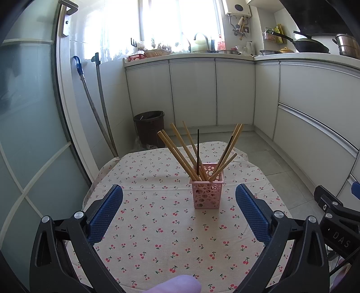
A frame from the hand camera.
* **real distance the dark bin at (149, 126) to the cherry-print tablecloth at (157, 225):** 816 mm
* **the pink perforated holder at (207, 193) depth estimate:** 312 mm
* **closer to camera (pixel (249, 96) vs the cherry-print tablecloth at (157, 225)):** The cherry-print tablecloth at (157, 225)
* **the dark bin at (149, 126) distance from lens:** 1020 mm
* **real distance the pink perforated holder at (207, 193) to pixel (259, 205):** 253 mm
* **camera depth of pixel (260, 133):** 1190 mm
* **pixel (208, 255) z distance from camera:** 223 mm
* **pixel (259, 205) observed depth:** 70 mm
